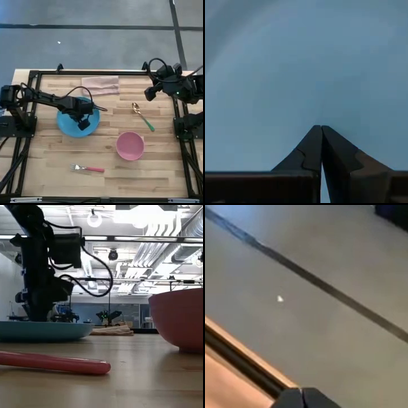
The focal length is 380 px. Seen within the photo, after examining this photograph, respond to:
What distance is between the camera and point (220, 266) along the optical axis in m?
2.204

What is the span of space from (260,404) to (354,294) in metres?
1.767

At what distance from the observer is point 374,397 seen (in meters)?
1.693

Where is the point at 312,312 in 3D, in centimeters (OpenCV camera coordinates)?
(2.5, 3.5, 205.1)

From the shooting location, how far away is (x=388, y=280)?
95.48 inches

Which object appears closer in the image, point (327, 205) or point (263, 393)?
point (263, 393)

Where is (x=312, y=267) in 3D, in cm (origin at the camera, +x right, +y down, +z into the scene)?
(2.8, -23.1, 236.7)

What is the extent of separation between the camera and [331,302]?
214.4 centimetres

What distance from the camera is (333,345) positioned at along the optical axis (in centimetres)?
189.4

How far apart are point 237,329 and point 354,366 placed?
23.17 inches

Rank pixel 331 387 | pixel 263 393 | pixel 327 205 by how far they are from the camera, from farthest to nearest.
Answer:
pixel 327 205
pixel 331 387
pixel 263 393

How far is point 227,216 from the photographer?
2647mm

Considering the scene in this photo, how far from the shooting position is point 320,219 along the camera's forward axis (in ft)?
9.339

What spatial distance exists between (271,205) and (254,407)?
2520 mm

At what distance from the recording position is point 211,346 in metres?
0.604

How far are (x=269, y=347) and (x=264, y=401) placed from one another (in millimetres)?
1272

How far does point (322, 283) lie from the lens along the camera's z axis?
7.446 feet

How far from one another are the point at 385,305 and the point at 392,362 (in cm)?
44.5

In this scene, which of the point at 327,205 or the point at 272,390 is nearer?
the point at 272,390

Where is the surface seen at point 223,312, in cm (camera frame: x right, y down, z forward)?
(-42.6, 3.1, 191.2)

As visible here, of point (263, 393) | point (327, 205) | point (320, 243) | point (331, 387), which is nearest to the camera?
point (263, 393)

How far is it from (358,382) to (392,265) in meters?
1.069
